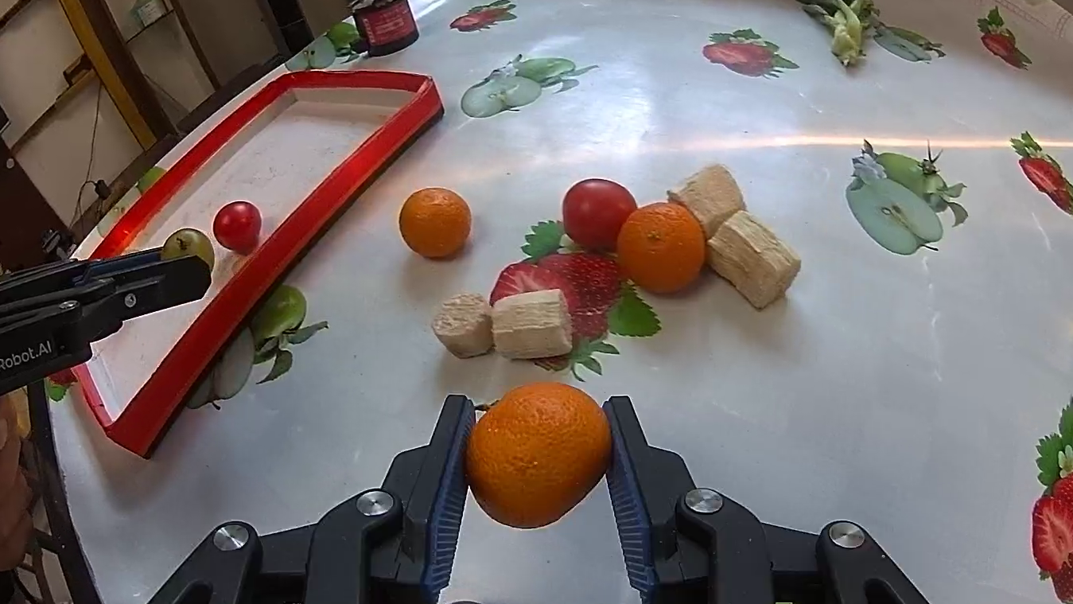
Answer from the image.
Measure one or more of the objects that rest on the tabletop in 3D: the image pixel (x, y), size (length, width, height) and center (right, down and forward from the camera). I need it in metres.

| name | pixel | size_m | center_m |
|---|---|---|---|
| beige cut food chunk | [536, 324] | [0.028, 0.020, 0.023] | [-0.001, 0.011, 0.191] |
| beige cut food chunk | [743, 250] | [0.035, 0.023, 0.026] | [0.089, -0.014, 0.189] |
| beige cut food chunk | [462, 323] | [0.022, 0.022, 0.019] | [-0.028, 0.011, 0.199] |

